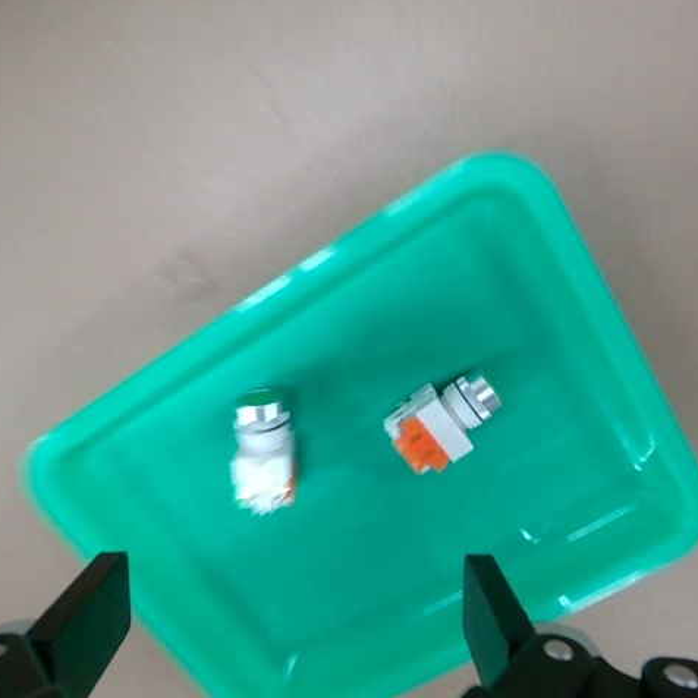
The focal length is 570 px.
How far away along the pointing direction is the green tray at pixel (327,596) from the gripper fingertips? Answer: 20.0 centimeters
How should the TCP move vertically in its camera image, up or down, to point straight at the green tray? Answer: down
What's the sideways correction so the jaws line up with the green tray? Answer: 0.5 centimeters right
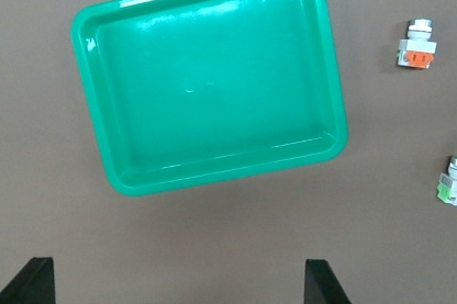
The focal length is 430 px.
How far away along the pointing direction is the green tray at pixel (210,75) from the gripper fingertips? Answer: 42.0 centimeters
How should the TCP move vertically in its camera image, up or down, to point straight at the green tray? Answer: up
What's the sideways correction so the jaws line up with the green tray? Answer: 1.3 centimeters right
